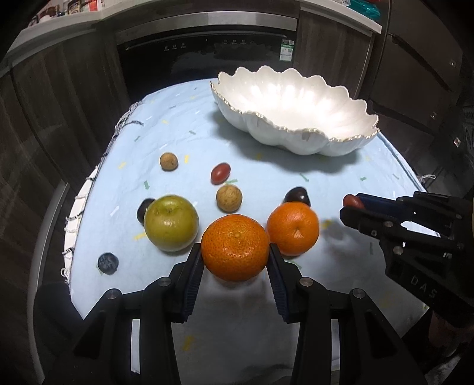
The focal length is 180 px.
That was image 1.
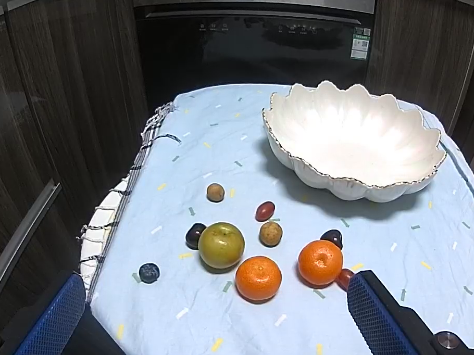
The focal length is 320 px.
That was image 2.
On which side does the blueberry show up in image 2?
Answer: Left.
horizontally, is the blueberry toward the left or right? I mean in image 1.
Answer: Left.
